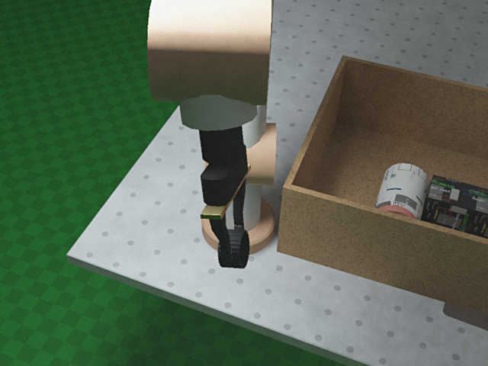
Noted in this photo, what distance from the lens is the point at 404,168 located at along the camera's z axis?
1.267 m

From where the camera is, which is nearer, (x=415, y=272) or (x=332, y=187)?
(x=415, y=272)

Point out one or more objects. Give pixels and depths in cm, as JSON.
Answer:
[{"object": "cap", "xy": [235, 249], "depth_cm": 74.7}]

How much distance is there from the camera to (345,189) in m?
1.340

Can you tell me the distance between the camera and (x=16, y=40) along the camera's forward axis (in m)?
3.104

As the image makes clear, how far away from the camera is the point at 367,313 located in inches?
44.99

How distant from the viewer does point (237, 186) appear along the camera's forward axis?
72.4 centimetres

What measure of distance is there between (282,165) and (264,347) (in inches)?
32.86

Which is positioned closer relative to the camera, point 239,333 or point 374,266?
point 374,266

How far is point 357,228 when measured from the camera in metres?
1.113

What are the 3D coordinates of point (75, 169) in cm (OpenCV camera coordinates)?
(-63.1, -5.0, 253.1)

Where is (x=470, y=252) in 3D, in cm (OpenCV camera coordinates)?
(35.7, 11.0, 106.1)

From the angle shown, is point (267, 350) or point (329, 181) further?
point (267, 350)

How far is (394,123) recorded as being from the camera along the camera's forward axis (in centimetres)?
143.0

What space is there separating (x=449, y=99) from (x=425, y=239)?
389mm

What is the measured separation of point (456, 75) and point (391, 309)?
0.718m

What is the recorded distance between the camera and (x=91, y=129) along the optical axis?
269.2cm

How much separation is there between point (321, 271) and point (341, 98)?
41.4 centimetres
